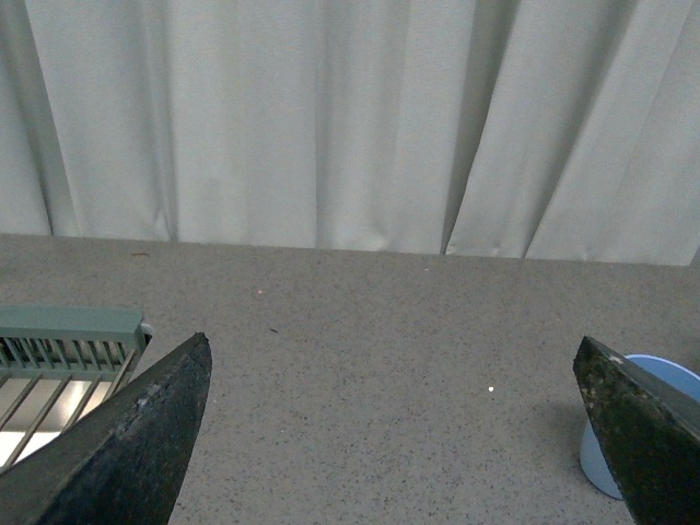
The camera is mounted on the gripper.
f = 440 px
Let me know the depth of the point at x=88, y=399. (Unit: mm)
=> The camera is 454 mm from the point at x=88, y=399.
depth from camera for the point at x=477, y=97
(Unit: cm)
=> Close to 55.0 cm.
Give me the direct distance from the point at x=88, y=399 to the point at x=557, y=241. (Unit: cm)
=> About 64.7 cm.
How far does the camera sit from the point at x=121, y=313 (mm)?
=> About 494 mm from the camera.
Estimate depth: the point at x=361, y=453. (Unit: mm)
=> Roughly 381 mm from the viewpoint.
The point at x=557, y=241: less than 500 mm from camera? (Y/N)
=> N
